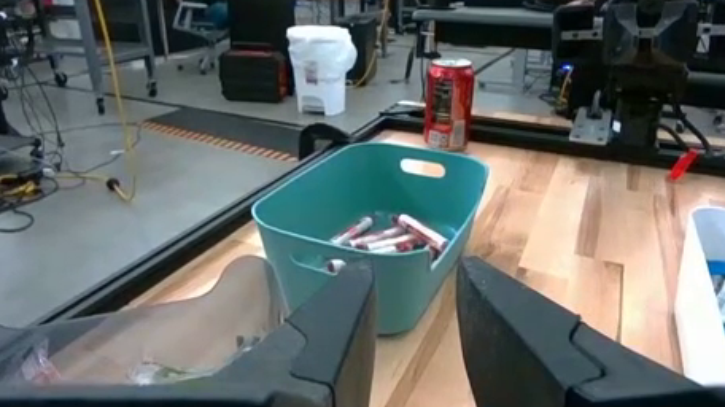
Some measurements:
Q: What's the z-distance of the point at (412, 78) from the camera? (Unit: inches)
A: ~190.1 inches
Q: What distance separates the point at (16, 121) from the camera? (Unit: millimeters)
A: ~3692 millimeters
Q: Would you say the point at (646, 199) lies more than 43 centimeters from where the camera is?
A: yep
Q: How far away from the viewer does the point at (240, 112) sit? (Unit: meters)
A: ~4.068 meters
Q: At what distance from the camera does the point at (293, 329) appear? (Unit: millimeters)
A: ~72 millimeters
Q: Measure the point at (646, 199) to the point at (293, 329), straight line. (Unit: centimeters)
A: ~61.5 centimeters
